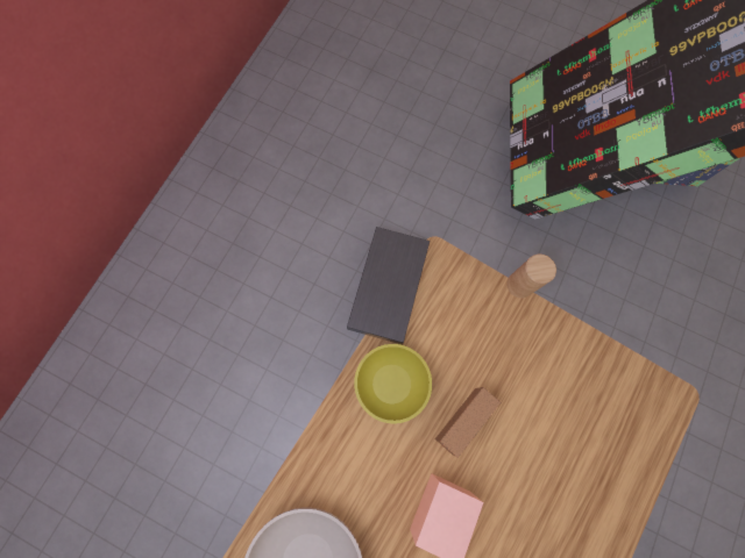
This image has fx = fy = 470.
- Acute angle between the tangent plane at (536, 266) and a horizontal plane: 0°
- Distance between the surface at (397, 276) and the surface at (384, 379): 11.6 centimetres
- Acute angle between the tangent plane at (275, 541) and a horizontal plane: 38°
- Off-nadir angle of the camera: 15°
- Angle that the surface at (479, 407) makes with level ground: 1°
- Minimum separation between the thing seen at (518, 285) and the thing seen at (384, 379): 13.4 centimetres
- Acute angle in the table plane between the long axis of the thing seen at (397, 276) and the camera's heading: 13°
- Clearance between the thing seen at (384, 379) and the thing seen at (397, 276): 0.8 centimetres
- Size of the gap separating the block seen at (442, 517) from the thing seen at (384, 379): 6.0 centimetres
